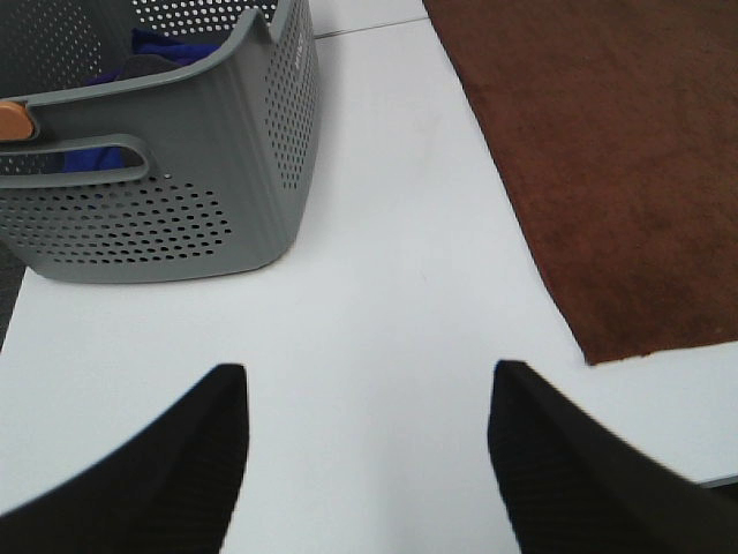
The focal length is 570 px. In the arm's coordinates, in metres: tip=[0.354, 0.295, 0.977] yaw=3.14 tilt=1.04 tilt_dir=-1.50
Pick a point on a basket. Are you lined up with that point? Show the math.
Basket: pixel (196, 174)
Going straight down, the gripper lands: below the image
Offset right in the image ~ -0.127 m
Offset up in the image ~ 0.228 m
Image right, in the arm's axes = (cos(yaw), sin(yaw)) = (cos(3.14), sin(3.14)) = (-1.000, 0.002)
Image up, in the arm's axes = (-sin(yaw), cos(yaw)) = (-0.002, -1.000)
Move = offset right * image right + offset up * image up = -0.127 * (-1.000, 0.002) + 0.228 * (-0.002, -1.000) = (0.127, -0.228) m
Target = tip + move = (0.354, 0.295) + (0.127, -0.228) = (0.481, 0.067) m
Length of the move = sqrt(0.127**2 + (-0.228)**2) = 0.261 m
Lined up (within 0.02 m)? 0.261 >= 0.02, so no
